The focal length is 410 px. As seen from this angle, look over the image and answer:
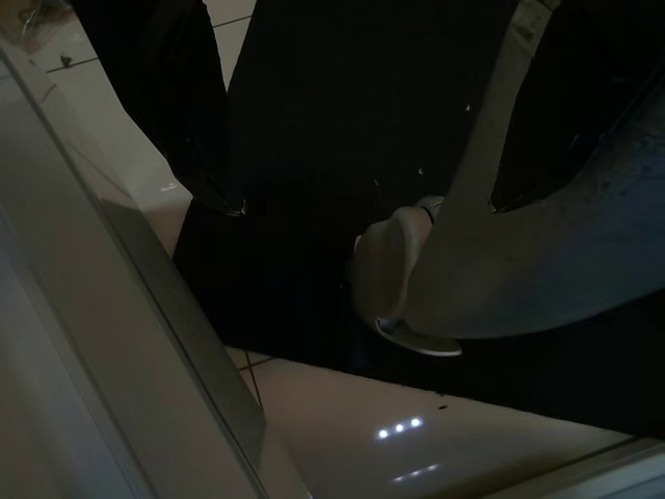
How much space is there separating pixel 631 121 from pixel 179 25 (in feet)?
0.276

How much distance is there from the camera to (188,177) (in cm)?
8.9

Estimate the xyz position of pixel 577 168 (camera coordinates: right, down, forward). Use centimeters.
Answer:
(5.0, -1.8, 8.4)

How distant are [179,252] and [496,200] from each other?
0.626 meters

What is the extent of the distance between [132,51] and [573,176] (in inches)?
3.42

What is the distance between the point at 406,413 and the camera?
62.7 centimetres

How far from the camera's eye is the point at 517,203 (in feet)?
0.330

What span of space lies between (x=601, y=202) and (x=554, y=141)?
0.027m

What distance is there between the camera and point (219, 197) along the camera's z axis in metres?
0.098

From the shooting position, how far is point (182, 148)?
0.081 meters

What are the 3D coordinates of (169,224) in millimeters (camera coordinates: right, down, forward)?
(-269, -51, 667)

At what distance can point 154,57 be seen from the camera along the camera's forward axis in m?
0.066

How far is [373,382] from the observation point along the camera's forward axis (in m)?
0.630

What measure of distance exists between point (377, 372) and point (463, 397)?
139 millimetres

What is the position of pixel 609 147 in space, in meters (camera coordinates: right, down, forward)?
(0.061, -0.024, 0.090)

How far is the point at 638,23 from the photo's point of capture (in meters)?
0.066

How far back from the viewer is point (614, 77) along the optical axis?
2.73 inches

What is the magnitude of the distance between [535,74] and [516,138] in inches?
0.60
